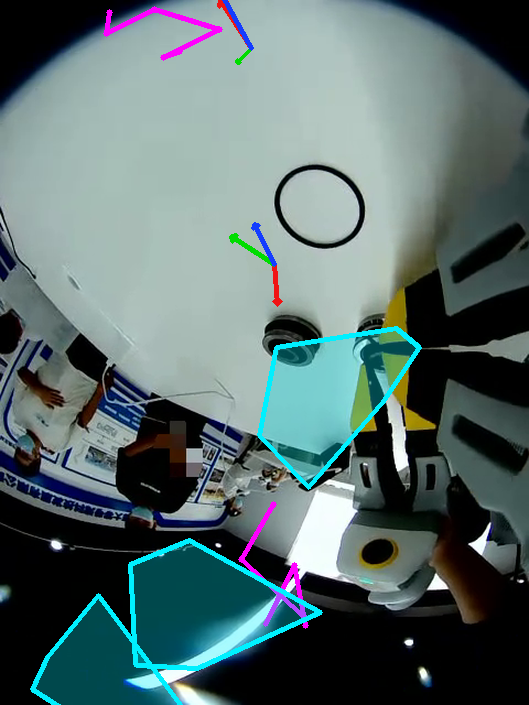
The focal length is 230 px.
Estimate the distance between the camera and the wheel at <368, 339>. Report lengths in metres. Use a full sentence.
The range from the camera to the wheel at <368, 339> is 0.130 meters.
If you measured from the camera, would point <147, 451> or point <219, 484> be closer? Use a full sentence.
Of point <147, 451> and point <219, 484>, the camera is closer to point <147, 451>.
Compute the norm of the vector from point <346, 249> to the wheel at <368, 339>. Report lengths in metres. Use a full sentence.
As the crow flies, point <346, 249> to the wheel at <368, 339> is 0.054 meters.
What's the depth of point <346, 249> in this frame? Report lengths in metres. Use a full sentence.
The range from the camera to point <346, 249> is 0.106 meters.
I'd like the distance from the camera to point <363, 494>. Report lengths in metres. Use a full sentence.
The z-distance from the camera to point <363, 494> is 0.151 meters.
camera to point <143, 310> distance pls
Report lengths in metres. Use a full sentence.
Measured from the camera, point <143, 310> is 0.267 meters away.
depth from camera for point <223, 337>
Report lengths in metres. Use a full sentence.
Seen from the camera, point <223, 337> lies at a depth of 0.242 meters.
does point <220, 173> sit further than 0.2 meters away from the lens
No.
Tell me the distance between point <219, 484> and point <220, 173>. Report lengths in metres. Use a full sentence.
The distance from point <219, 484> to point <220, 173> is 4.078 meters.
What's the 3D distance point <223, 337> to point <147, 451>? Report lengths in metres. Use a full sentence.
Between point <223, 337> and point <147, 451>, the distance is 1.078 meters.
